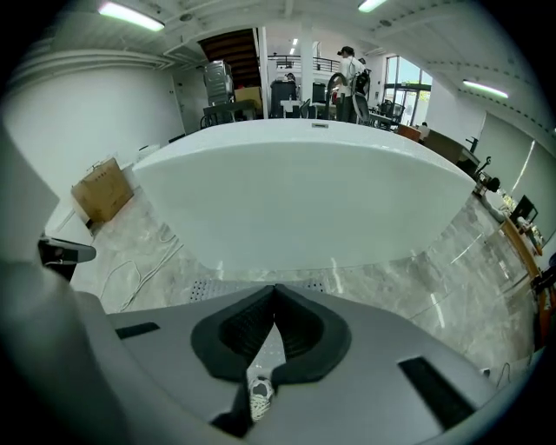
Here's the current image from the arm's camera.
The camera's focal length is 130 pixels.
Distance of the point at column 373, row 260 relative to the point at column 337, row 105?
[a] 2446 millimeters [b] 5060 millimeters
a
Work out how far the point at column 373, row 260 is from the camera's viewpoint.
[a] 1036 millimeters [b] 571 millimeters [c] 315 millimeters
b
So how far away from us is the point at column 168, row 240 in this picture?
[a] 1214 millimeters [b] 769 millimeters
b
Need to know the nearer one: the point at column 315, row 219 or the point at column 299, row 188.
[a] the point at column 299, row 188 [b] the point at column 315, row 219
a
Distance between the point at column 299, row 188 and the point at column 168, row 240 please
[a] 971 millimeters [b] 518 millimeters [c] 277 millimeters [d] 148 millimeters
a
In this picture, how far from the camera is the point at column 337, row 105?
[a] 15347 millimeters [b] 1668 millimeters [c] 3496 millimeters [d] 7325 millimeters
b
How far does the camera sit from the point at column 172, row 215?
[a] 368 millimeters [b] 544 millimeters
a
